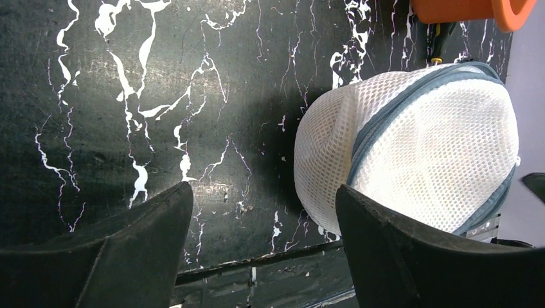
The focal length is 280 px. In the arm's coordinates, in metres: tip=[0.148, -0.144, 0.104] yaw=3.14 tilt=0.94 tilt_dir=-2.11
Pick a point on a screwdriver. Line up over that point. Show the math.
Screwdriver: at (441, 29)
Spot straight below the gripper: (198, 167)
Error right in the picture ≈ 0.359 m
Error up in the picture ≈ 0.173 m
Picture right, in the arm's axes = (cos(yaw), sin(yaw)) = (cos(3.14), sin(3.14)) = (-1.000, 0.002)
Picture up, in the arm's axes = (-sin(yaw), cos(yaw)) = (-0.002, -1.000)
Move = error right * picture right + error up * picture up = 0.359 * (-1.000, 0.002) + 0.173 * (-0.002, -1.000) = (-0.359, -0.172) m
New position = tip + move = (0.148, -0.144) + (-0.359, -0.172) = (-0.211, -0.316) m
Length of the move = sqrt((-0.359)^2 + (-0.172)^2) = 0.398 m
Already lined up (within 0.02 m)? 0.398 >= 0.02, so no
